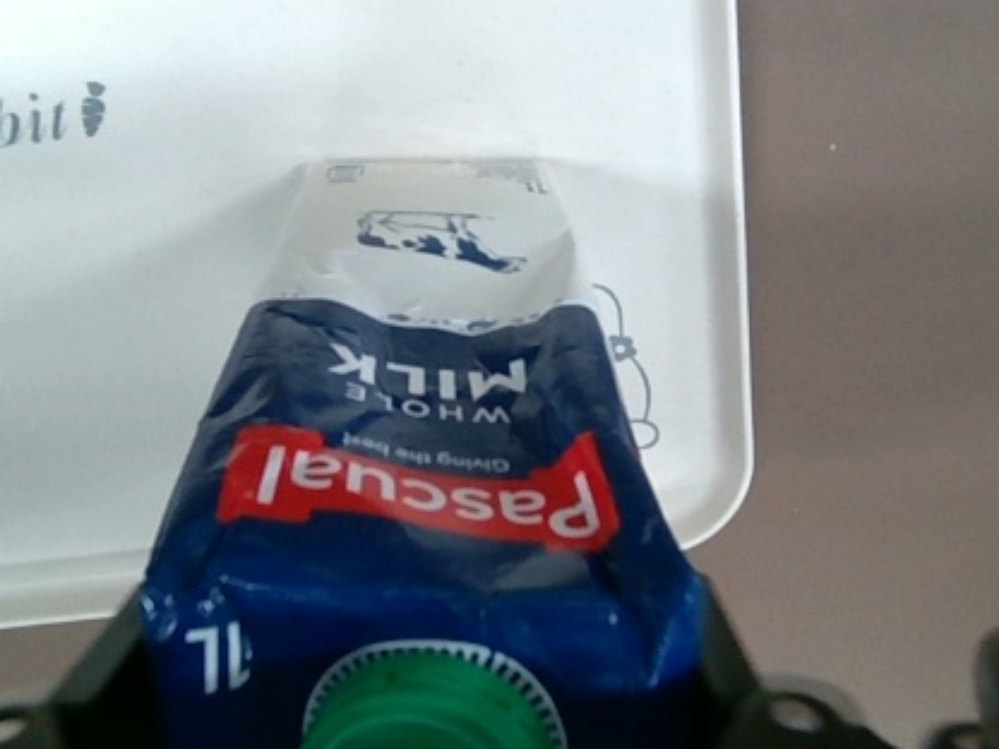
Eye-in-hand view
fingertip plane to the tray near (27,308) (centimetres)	14
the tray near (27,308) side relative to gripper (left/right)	left
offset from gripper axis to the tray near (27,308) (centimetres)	13 left, 3 up
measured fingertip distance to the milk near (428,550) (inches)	2
